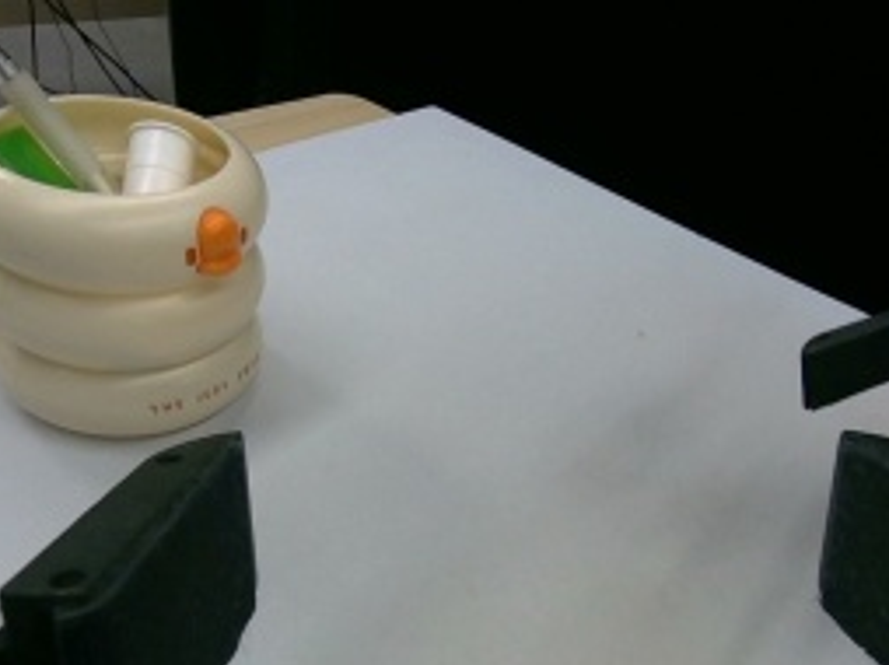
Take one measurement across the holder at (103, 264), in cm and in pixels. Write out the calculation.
Actual span ≈ 12.7 cm
Edges: (103, 99), (103, 432)
Span in the image = 432 − 99 = 333 px
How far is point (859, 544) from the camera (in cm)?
8.8
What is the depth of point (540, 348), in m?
0.397
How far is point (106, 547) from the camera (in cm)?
7.0
